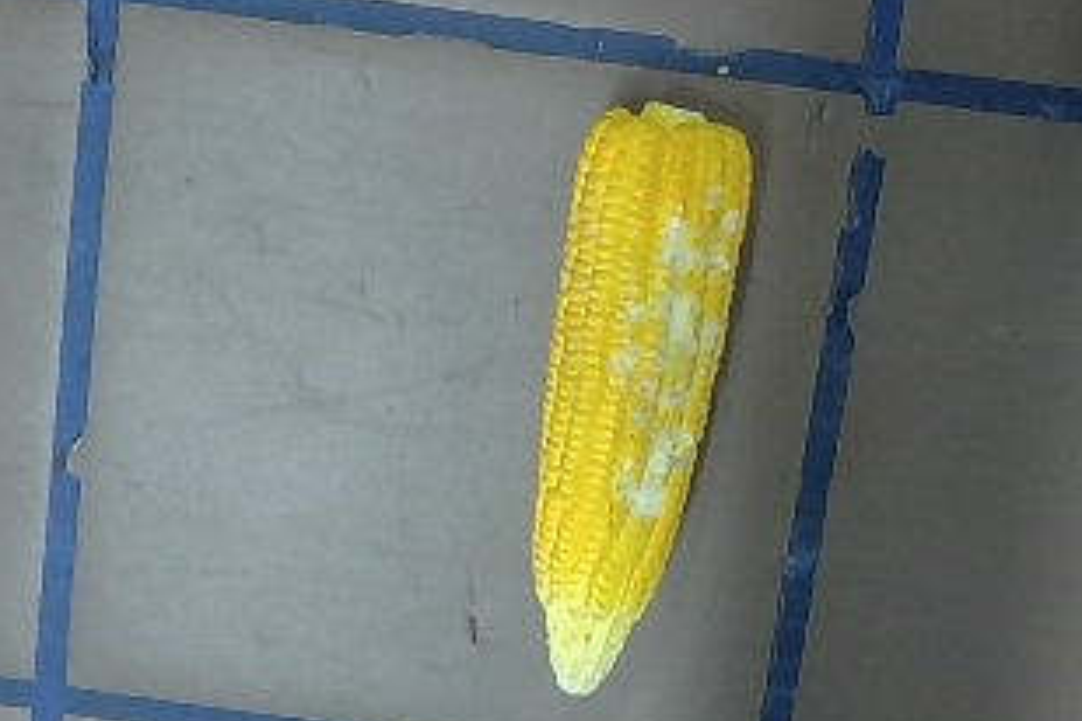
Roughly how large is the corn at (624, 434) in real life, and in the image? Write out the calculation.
Real size ≈ 18.2 cm
Edges: (584, 696), (674, 111)
Apparent size = sqrt((674 - 584)^2 + (696 - 111)^2) = 592 px
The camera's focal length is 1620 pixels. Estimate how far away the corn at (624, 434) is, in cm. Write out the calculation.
Depth = focal length * real size / apparent size = 1620 * 18.2 / 592 = 49.8 cm
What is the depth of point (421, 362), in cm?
51.8
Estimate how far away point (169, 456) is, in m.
0.527
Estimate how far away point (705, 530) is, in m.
0.525
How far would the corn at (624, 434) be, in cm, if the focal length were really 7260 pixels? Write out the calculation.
Depth = focal length * real size / apparent size = 7260 * 18.2 / 592 = 223.2 cm
